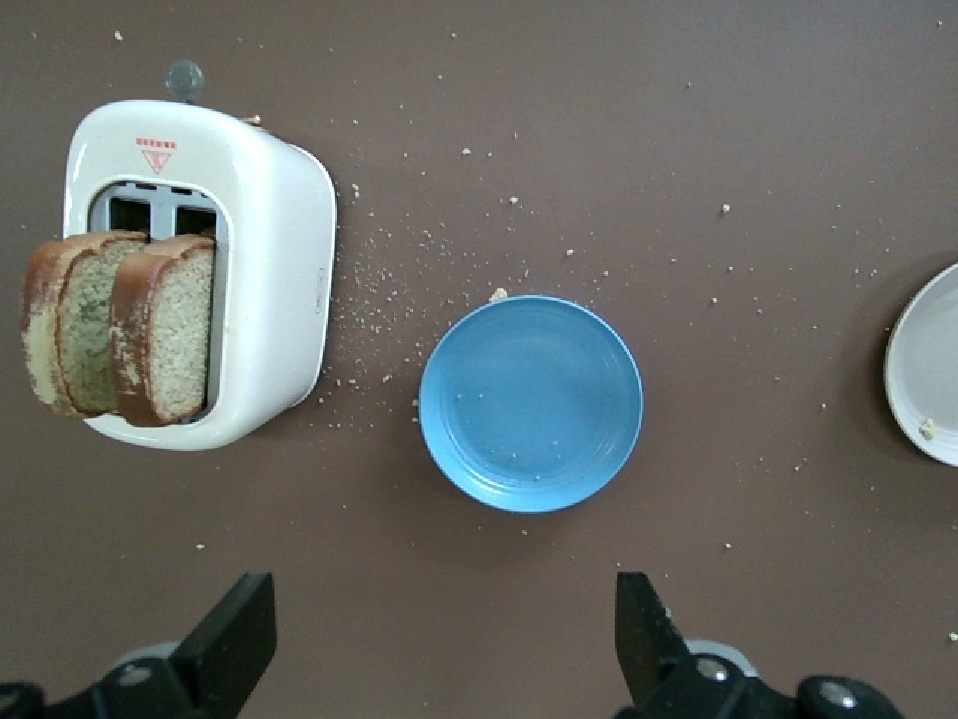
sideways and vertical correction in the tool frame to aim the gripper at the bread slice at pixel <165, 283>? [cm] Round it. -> Left by 16 cm / up by 9 cm.
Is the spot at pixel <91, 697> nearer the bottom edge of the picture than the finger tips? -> Yes.
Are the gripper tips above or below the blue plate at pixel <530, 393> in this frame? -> Below.
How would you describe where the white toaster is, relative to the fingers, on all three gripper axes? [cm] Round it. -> Left by 18 cm / up by 16 cm / forward by 20 cm.
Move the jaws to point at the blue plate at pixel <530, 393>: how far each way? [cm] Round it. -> Right by 5 cm / up by 1 cm.
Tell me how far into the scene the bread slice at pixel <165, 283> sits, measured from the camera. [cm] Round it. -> 31 cm.
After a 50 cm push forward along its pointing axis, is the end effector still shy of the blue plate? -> No.
